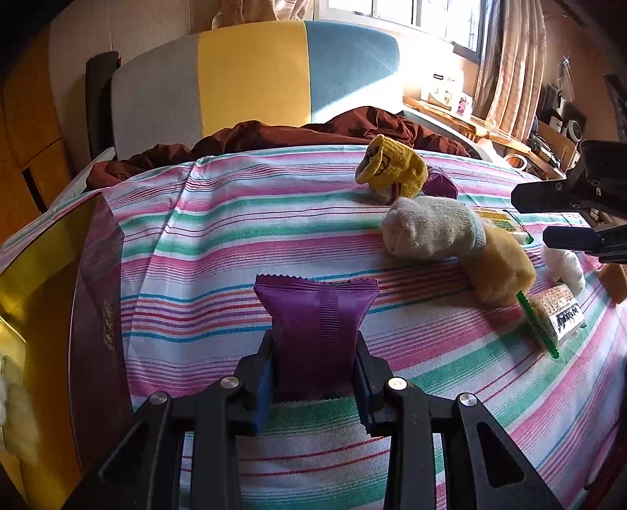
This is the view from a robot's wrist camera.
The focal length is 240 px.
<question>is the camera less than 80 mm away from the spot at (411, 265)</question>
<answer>no</answer>
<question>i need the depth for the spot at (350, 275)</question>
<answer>162 mm</answer>
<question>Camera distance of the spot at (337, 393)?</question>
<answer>96 mm</answer>
